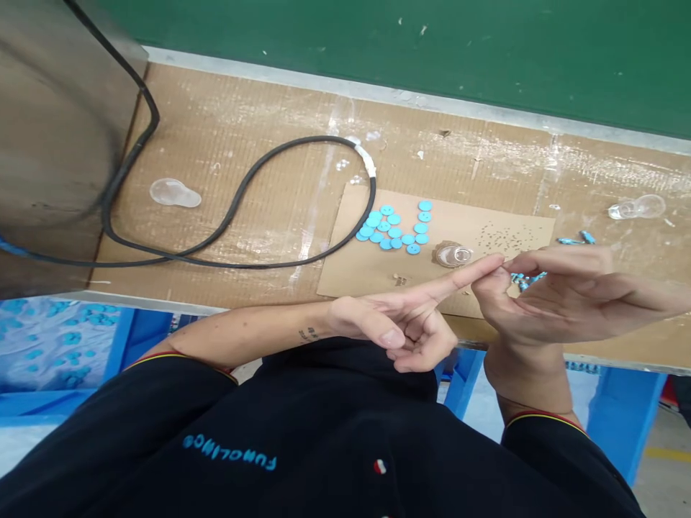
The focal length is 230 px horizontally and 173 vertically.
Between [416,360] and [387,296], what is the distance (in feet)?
0.192

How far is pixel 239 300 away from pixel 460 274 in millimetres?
272

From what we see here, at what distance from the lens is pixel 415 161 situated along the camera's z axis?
289 millimetres

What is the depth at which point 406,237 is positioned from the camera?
0.286 meters

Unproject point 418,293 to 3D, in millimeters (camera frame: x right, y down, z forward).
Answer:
(54, 34, 161)

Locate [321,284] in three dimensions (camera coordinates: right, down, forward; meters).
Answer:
(-0.031, 0.044, 0.297)

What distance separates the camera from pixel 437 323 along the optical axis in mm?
155

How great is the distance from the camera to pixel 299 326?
224 mm

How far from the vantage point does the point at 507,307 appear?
5.84 inches

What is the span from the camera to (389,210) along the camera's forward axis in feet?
0.938

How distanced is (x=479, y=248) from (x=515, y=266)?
0.520 feet

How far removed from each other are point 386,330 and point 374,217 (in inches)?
7.76

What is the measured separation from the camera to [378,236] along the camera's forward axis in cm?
28.5

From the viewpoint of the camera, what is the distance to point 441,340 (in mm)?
144

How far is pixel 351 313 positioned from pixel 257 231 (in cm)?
21.3

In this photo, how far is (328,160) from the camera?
0.295 m

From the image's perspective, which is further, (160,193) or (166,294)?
(166,294)

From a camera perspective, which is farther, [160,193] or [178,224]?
[178,224]

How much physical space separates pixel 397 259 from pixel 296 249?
13.2 centimetres

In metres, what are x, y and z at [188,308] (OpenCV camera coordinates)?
(-0.205, 0.087, 0.313)
